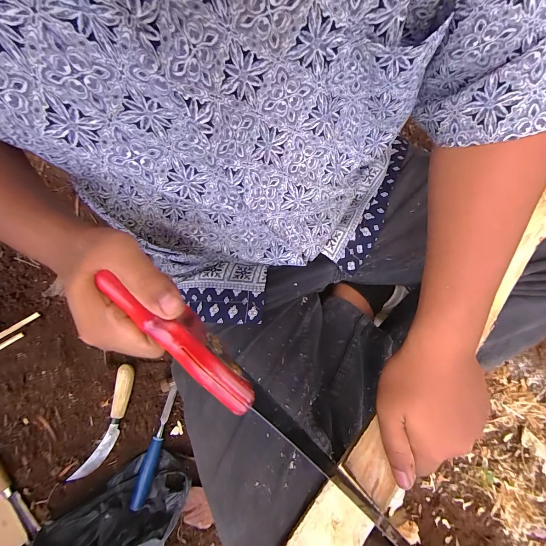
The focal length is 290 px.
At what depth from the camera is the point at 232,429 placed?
293mm

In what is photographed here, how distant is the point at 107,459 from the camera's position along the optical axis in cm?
52.2

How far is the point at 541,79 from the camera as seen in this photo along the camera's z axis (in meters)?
0.183

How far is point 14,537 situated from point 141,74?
76.1 centimetres

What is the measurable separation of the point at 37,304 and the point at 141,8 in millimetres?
603

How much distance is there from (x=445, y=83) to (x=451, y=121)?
0.031 meters

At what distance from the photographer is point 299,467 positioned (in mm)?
284

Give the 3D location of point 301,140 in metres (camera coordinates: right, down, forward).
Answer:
(0.023, -0.106, 0.229)

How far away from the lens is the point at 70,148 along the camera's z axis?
18.9 centimetres

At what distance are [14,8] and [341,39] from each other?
0.162m

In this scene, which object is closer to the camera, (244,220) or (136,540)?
(244,220)

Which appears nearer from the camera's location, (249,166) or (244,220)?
(249,166)

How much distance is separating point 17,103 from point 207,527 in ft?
2.175

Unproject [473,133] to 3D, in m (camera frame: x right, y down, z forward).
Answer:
(0.149, -0.104, 0.214)

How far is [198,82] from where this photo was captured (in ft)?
0.545

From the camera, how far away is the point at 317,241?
28.9 centimetres

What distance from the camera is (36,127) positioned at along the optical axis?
0.574 ft

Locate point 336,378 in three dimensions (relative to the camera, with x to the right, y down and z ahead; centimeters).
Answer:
(7.9, 13.1, 35.5)

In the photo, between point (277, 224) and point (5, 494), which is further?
point (5, 494)

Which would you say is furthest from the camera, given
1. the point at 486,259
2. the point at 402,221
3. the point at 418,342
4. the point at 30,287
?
the point at 30,287

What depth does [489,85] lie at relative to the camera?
0.634 feet

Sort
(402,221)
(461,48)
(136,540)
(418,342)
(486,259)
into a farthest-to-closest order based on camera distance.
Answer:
(136,540) → (402,221) → (418,342) → (486,259) → (461,48)

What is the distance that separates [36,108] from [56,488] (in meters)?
0.634
